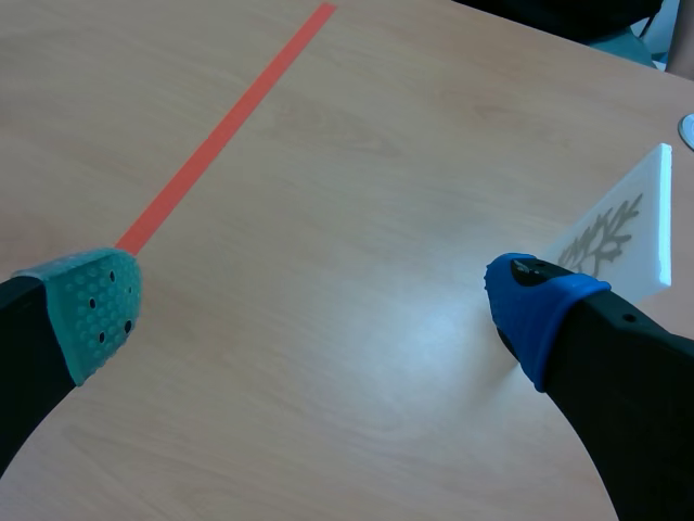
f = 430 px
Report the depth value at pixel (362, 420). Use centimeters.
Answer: Approximately 29.3 centimeters
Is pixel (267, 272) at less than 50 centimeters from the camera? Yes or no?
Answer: Yes
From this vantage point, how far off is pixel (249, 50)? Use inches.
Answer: Approximately 18.4 inches
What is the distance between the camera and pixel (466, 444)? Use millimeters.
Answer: Approximately 291 millimeters
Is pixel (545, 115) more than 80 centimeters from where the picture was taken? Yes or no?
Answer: No
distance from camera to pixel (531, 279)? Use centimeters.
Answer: Approximately 9.4 centimeters
